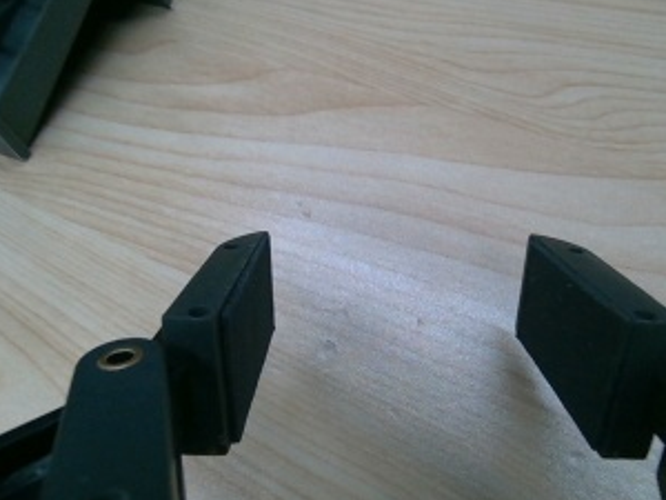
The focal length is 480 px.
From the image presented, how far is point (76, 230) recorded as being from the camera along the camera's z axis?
0.152m

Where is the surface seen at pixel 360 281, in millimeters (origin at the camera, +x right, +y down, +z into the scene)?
(8, 8, 129)

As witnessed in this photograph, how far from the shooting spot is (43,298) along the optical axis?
0.141m

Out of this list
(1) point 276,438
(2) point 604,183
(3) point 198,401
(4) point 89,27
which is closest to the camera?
(3) point 198,401

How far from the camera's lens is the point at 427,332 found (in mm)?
119

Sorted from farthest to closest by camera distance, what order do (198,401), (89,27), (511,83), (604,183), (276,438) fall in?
(89,27)
(511,83)
(604,183)
(276,438)
(198,401)

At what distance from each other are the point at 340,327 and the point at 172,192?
2.84 inches

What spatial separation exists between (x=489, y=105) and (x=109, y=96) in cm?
13.7

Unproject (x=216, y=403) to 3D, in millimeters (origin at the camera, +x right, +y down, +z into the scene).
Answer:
(-17, 23, 72)

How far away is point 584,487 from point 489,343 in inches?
1.39

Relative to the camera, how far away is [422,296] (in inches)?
4.89

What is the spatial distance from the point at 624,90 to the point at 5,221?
20.4 cm

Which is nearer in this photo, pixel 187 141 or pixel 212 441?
pixel 212 441

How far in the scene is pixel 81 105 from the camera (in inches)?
7.20

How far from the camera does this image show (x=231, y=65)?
0.602 feet

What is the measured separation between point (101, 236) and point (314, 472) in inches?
3.75

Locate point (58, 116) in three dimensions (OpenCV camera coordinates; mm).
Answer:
(-100, -49, 182)

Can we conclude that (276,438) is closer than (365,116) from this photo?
Yes

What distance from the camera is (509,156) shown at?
14.3 cm

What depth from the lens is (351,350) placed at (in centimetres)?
11.9

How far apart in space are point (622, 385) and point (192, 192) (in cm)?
12.7

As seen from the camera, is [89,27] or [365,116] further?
[89,27]

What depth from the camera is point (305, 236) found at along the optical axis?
0.139 metres
